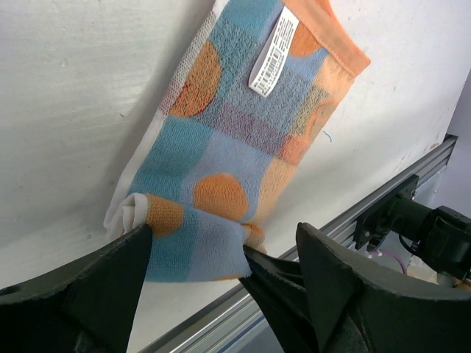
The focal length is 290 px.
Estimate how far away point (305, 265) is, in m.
0.128
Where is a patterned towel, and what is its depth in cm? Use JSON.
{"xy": [211, 165], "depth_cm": 19.5}
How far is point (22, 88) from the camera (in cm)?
12.4
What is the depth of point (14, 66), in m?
0.119
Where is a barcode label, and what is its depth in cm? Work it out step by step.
Position in the image: (266, 73)
Endpoints: (256, 91), (294, 16)
Size in pixels = √((294 - 256)² + (91 - 16)²) = 84 px
Real size ≈ 5.6 cm
Distance from the camera = focal length · real size / size in pixels = 290 · 5.6 / 84 = 19.3 cm
